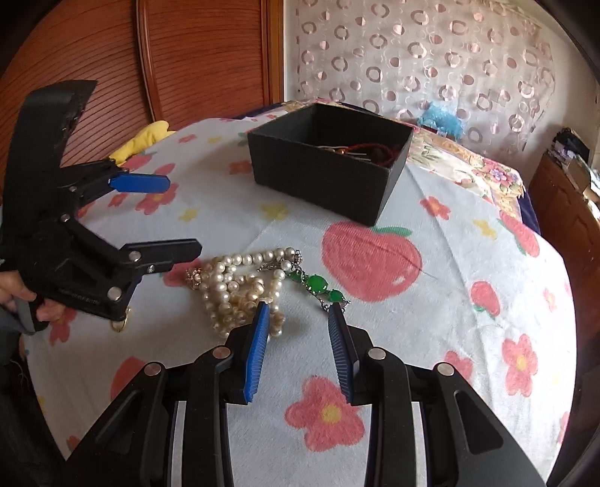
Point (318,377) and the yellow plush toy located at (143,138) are 69.3cm apart.
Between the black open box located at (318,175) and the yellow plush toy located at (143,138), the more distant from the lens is the yellow plush toy.
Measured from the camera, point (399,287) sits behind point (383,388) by 9.2cm.
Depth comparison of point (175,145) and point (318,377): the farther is point (175,145).
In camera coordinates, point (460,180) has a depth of 77.4cm.
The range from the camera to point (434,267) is 16.1cm.
